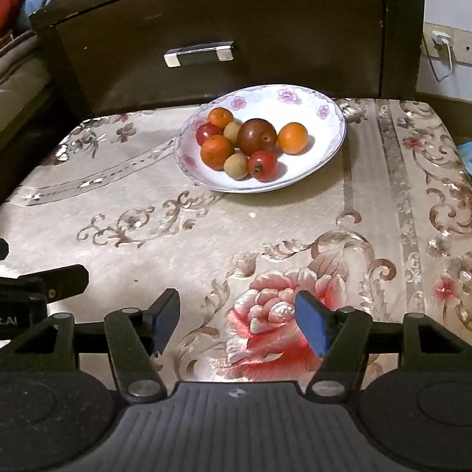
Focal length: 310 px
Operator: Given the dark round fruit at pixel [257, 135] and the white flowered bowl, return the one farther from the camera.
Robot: The white flowered bowl is farther.
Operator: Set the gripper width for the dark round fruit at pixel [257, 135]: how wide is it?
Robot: roughly 4.1cm
